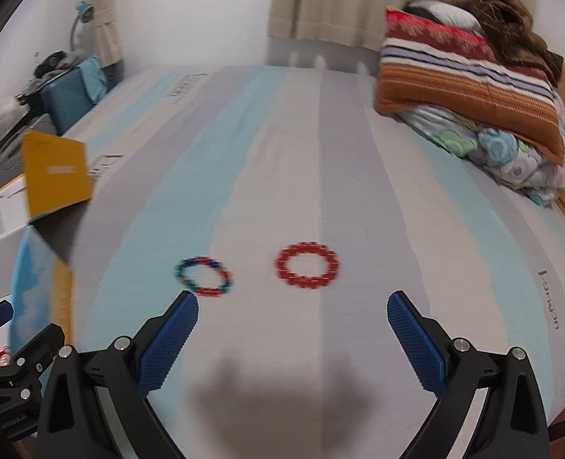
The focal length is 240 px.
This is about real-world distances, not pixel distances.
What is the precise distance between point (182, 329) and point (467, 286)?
0.380 m

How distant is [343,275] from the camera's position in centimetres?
29.1

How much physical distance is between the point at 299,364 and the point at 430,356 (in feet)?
0.608

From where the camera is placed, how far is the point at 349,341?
234mm

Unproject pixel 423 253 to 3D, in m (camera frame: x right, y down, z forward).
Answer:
(0.216, 0.038, 0.318)

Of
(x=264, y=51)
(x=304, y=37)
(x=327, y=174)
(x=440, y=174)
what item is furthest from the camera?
(x=264, y=51)

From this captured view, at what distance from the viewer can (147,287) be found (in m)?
0.261

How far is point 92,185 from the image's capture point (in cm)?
39.7

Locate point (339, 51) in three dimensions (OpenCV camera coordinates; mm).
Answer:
(249, -812, 834)

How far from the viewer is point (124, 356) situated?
5.6 centimetres

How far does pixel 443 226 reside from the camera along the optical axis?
360 millimetres

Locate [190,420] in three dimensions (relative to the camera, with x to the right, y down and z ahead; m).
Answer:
(-0.097, 0.192, 0.169)

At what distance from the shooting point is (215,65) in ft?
2.856

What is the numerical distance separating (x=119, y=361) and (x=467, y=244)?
1.565ft

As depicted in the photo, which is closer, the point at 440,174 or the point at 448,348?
the point at 448,348

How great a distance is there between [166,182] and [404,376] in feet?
1.560

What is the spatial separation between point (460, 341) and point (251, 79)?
0.972 metres

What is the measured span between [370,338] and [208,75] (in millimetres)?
1041

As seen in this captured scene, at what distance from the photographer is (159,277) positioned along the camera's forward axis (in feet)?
0.893

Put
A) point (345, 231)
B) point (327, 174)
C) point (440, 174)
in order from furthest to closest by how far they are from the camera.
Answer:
point (440, 174) → point (327, 174) → point (345, 231)

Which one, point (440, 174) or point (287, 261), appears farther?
point (440, 174)

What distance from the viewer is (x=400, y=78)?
541 millimetres

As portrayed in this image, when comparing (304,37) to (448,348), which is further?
(304,37)
